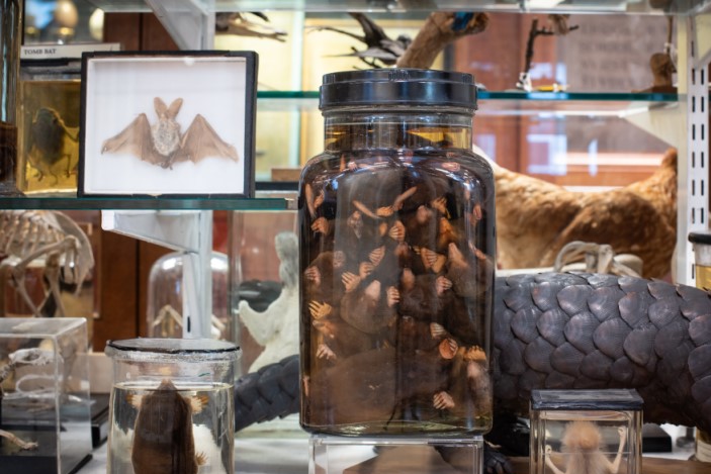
(1) I need the width of the framed bat specimen at <167, 124>.
Solution: 0.18 metres
(2) How long is the black screw-top lid at its longest point?
Solution: 0.14 metres
(3) What's the distance from my viewpoint to the framed bat specimen at <167, 124>?
Solution: 1.67 metres
